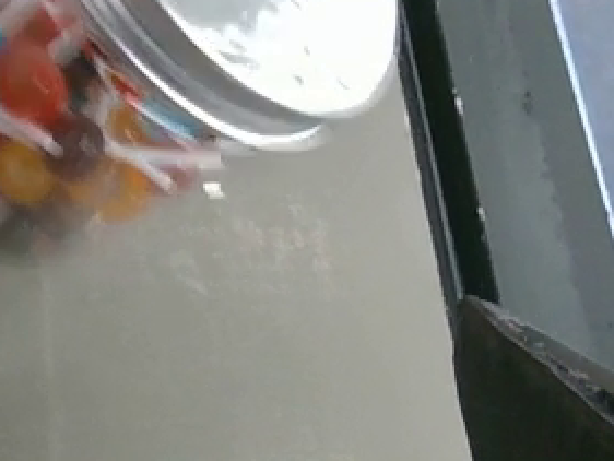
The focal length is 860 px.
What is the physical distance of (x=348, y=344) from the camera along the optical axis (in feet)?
1.00

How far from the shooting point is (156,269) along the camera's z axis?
0.821 feet

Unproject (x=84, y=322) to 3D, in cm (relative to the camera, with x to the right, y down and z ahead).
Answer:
(-6.0, 2.5, 22.6)

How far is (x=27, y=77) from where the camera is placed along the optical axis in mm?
159

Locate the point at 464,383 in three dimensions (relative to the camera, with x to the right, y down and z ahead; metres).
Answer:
(0.026, 0.025, 0.147)

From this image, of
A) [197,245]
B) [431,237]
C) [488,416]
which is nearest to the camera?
[488,416]

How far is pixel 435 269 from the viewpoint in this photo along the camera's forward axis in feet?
1.18

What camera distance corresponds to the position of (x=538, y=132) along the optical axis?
0.45 metres

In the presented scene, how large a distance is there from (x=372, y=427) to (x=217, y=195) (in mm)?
98

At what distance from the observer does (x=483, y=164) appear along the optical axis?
403mm

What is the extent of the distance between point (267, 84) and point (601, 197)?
374mm

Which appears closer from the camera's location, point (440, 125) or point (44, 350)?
point (44, 350)

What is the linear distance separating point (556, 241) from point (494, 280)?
0.203ft

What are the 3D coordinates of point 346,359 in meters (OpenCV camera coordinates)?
(0.013, 0.045, 0.302)

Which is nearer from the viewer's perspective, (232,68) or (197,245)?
(232,68)

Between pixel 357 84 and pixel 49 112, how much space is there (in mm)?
60

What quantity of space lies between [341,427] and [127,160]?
147 millimetres

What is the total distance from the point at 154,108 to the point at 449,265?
241 mm

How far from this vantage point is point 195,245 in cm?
26.4

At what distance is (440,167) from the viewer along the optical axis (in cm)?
40.2

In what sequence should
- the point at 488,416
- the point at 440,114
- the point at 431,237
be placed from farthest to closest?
the point at 440,114 > the point at 431,237 > the point at 488,416

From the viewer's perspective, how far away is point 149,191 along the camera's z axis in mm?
189

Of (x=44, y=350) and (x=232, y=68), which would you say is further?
(x=44, y=350)
